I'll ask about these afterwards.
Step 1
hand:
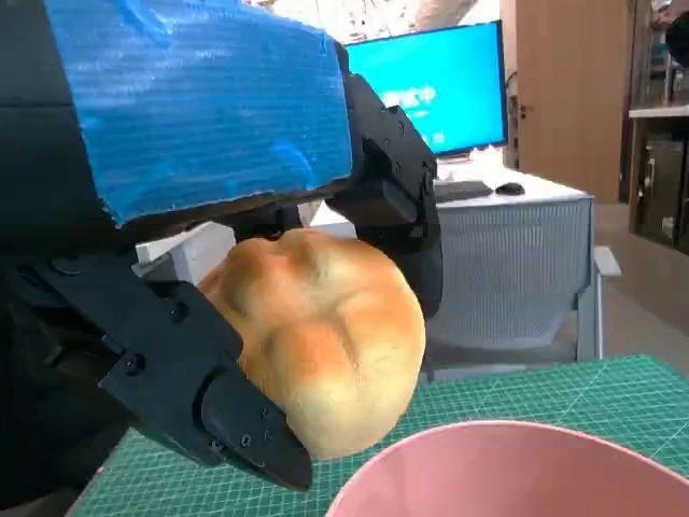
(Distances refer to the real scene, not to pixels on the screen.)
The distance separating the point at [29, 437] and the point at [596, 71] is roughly 3.977 meters.
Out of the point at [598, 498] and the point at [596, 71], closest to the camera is the point at [598, 498].
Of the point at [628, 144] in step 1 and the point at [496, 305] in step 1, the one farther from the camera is the point at [628, 144] in step 1.
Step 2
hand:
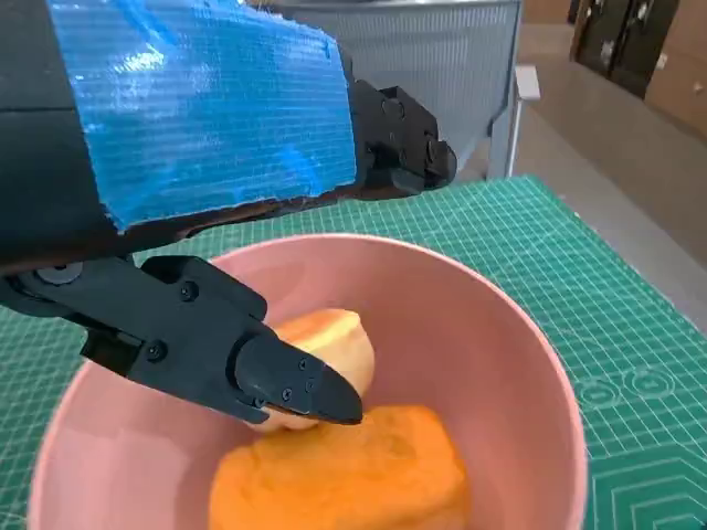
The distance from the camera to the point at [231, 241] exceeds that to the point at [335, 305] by 0.158 meters.
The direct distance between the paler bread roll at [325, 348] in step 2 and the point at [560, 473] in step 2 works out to 0.107 meters.
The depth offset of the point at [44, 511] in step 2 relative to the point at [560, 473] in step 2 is -0.022 meters.
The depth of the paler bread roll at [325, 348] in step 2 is 0.204 meters.
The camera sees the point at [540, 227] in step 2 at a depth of 0.403 meters.
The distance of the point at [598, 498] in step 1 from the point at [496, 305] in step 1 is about 0.802 meters.
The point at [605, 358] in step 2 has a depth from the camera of 0.287 meters.
